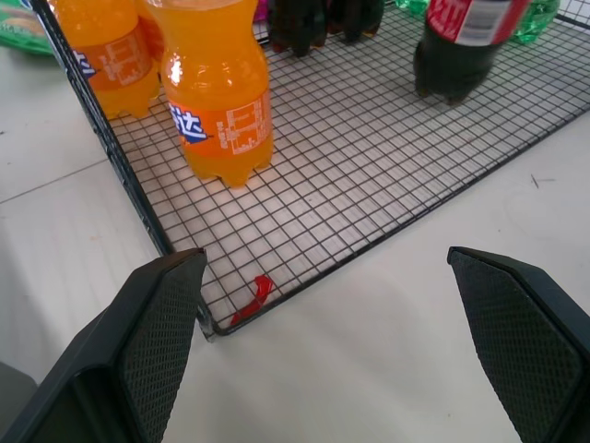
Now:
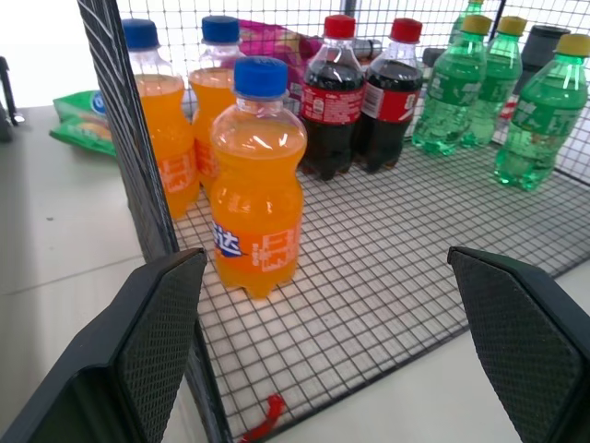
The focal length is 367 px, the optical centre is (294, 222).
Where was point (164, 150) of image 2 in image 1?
[104, 32]
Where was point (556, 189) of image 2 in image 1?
[558, 39]
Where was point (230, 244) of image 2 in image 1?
[193, 126]
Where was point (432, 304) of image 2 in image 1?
[421, 172]
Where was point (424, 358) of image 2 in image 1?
[413, 225]
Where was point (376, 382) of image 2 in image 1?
[364, 253]
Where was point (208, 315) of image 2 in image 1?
[186, 209]
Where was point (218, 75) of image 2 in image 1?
out of view
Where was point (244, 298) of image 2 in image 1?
[222, 188]
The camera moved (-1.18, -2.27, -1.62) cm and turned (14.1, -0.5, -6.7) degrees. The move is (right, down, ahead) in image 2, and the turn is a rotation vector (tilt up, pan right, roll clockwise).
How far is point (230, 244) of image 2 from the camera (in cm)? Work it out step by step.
Same point in image 1: (193, 126)
Lens distortion: small
Without the rotation = (193, 126) rotated by (-14.1, 0.5, 6.7) degrees = (206, 208)
Parallax in y = 208 − 244 = -36 px
Pixels from centre = 208 − 222 = -14 px
Depth = (focal length × move down − pixels from centre × move ahead) / parallax = (367 × (-2.27) − (-14) × (-1.62)) / (-36) = (-833.09 − 22.68) / (-36) = -855.77 / (-36) = 23.8 cm
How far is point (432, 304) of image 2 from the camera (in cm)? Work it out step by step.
Same point in image 1: (421, 172)
Lens distortion: small
Without the rotation = (421, 172) rotated by (-14.1, 0.5, 6.7) degrees = (425, 278)
Parallax in y = 278 − 304 = -26 px
Pixels from centre = 278 − 222 = 56 px
Depth = (focal length × move down − pixels from centre × move ahead) / parallax = (367 × (-2.27) − 56 × (-1.62)) / (-26) = (-833.09 − (-90.72)) / (-26) = -742.37 / (-26) = 28.6 cm
